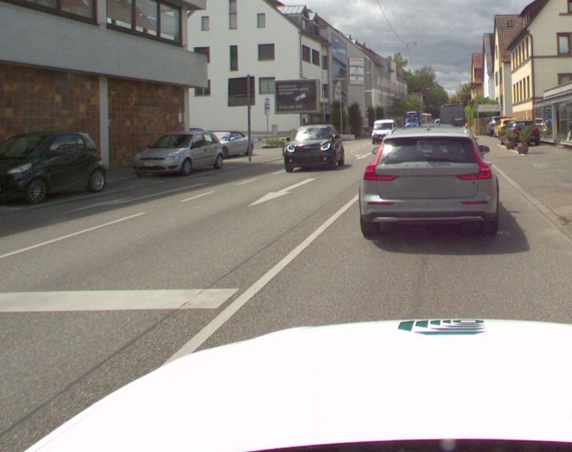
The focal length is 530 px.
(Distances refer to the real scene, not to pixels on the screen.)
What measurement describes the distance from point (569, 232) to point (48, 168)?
11465 mm

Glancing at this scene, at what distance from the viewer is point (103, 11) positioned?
804 inches

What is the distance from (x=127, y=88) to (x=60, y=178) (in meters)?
8.64

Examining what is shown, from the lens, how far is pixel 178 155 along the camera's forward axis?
740 inches

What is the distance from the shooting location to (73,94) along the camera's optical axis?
19.6m

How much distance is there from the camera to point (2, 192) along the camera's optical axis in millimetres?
13198

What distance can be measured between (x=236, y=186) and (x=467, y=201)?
9.36 metres

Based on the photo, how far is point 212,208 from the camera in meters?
10.7

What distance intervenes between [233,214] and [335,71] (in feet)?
173

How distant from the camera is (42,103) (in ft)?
61.0

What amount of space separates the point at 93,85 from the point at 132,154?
3161 mm

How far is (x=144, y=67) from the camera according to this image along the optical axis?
71.5 ft

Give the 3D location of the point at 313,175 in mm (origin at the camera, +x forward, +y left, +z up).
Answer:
(16448, -899, 1498)

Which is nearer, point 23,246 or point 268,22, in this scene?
point 23,246

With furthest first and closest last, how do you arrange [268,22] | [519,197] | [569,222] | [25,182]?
[268,22], [25,182], [519,197], [569,222]

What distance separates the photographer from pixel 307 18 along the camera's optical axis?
5260 centimetres

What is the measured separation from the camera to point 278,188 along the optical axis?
13360 mm

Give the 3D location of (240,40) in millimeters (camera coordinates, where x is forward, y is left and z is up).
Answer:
(52234, 4343, 17714)

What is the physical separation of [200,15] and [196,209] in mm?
47289

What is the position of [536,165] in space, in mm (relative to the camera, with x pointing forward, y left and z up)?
(15505, -7910, 1709)

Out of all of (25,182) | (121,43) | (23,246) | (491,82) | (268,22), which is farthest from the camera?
(491,82)

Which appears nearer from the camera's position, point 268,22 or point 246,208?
point 246,208

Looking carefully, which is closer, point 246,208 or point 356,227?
point 356,227
